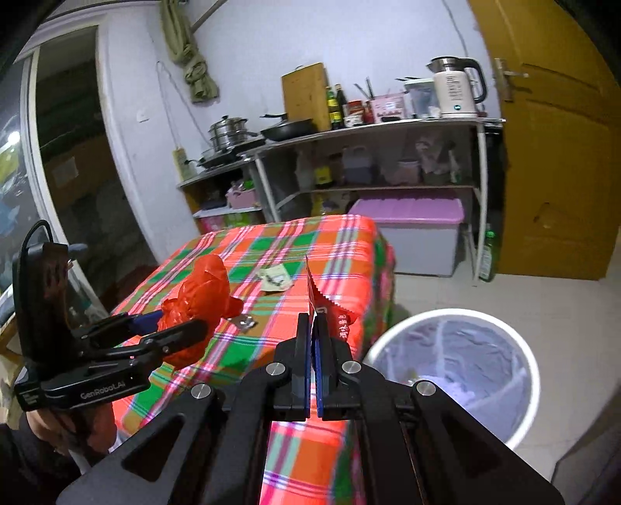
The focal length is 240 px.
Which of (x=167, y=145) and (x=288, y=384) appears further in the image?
(x=167, y=145)

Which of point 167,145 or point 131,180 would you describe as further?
point 167,145

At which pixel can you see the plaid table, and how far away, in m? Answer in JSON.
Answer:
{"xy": [271, 252], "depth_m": 0.518}

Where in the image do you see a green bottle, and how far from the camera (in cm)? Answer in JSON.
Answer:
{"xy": [489, 248], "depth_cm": 81.8}

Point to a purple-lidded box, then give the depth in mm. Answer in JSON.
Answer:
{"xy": [411, 233], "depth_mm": 966}

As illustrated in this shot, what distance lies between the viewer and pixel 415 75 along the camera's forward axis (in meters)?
0.858

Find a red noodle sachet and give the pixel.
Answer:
(330, 311)

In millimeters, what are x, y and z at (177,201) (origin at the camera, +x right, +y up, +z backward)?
(-913, 414, -1453)

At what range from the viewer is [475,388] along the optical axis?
0.303m

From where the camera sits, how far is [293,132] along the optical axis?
1.092 metres

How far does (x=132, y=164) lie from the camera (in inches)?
44.39

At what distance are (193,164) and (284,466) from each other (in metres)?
1.748

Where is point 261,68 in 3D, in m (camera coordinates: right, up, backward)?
(-0.316, 1.290, -1.193)

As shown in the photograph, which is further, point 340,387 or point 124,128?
point 124,128

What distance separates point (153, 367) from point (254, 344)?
0.623 ft

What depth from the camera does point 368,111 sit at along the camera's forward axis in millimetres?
1054

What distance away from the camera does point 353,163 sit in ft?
3.857

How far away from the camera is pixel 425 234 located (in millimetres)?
935

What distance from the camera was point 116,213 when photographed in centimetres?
221.5

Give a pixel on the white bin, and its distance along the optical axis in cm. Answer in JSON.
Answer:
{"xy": [453, 369], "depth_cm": 33.9}

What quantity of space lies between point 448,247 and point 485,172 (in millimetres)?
380

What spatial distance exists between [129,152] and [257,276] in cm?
142.2
